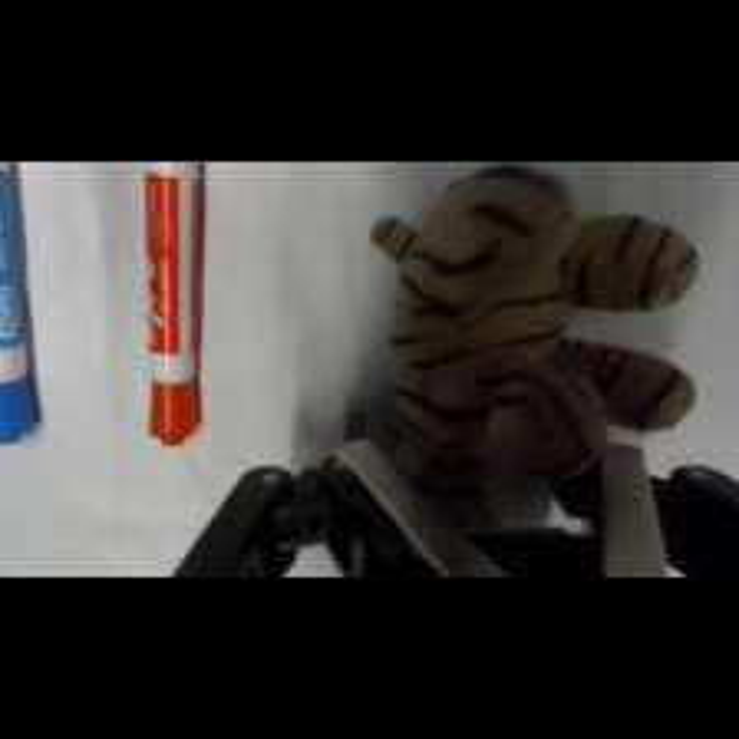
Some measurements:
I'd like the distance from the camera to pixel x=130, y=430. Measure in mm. 179 millimeters.
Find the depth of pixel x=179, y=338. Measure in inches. 6.1 inches.
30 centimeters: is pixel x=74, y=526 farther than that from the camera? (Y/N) N.
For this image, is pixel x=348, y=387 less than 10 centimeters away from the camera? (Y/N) N.
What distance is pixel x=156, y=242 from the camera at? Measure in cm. 14.5 centimeters.
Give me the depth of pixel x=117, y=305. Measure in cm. 16.5 centimeters.
